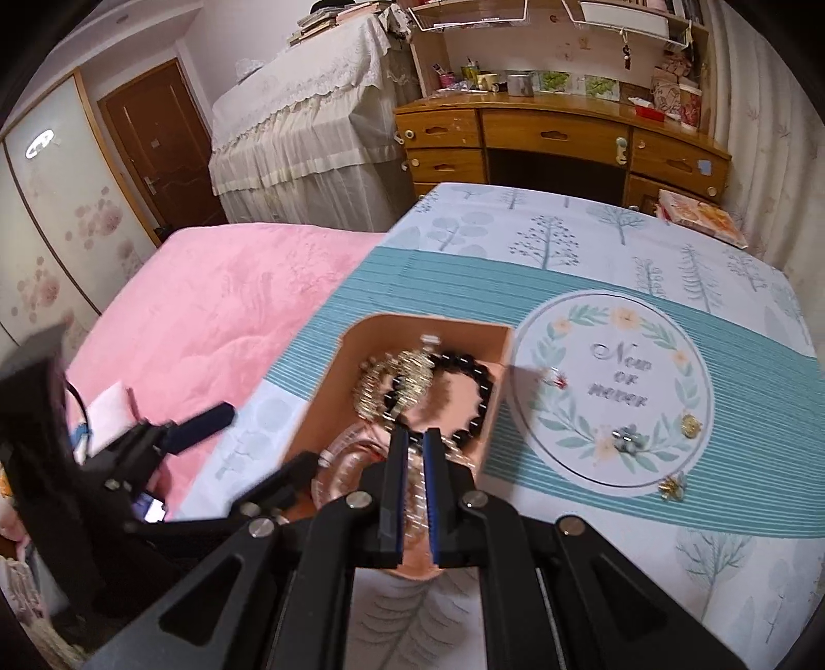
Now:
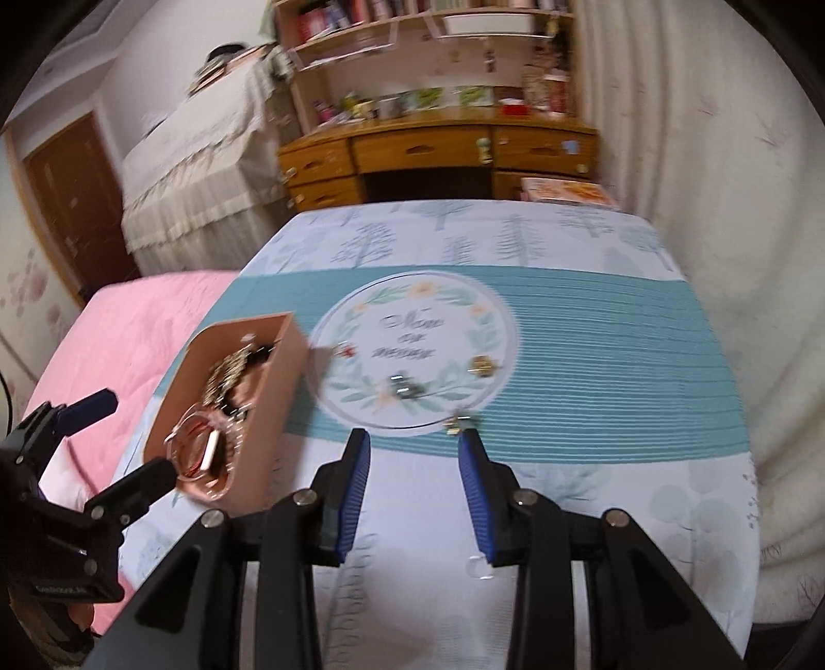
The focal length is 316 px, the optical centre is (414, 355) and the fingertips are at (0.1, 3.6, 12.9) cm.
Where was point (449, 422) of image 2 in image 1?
[664, 485]
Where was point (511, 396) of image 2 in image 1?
[714, 463]
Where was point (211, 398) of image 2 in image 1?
[375, 410]
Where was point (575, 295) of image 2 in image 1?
[753, 359]
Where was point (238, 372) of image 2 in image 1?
[424, 386]
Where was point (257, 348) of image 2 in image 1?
[440, 354]
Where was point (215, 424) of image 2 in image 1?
[384, 448]
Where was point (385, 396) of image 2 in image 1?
[606, 446]
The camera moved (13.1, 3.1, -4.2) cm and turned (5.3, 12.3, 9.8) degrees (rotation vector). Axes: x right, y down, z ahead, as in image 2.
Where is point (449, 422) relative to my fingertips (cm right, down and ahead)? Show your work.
Same point in image 1: (664, 485)
Lens distortion: too large to triangulate
Depth ≈ 23.3 cm
Right of the camera ≈ 2.7 cm
Down from the camera ≈ 5.1 cm
Offset = (right, down, depth) − fingertips = (2.7, 5.1, 23.3) − (0.1, 3.6, 12.9) = (2.6, 1.5, 10.4) cm
Would closing now pinch that exact spot? no
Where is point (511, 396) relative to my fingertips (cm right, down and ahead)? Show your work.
Same point in image 1: (714, 463)
Lens distortion: too large to triangulate
Depth ≈ 24.0 cm
Right of the camera ≈ 7.7 cm
Down from the camera ≈ 3.2 cm
Offset = (right, down, depth) − fingertips = (7.7, 3.2, 24.0) − (0.1, 3.6, 12.9) = (7.6, -0.4, 11.1) cm
Would closing now pinch that exact spot? no
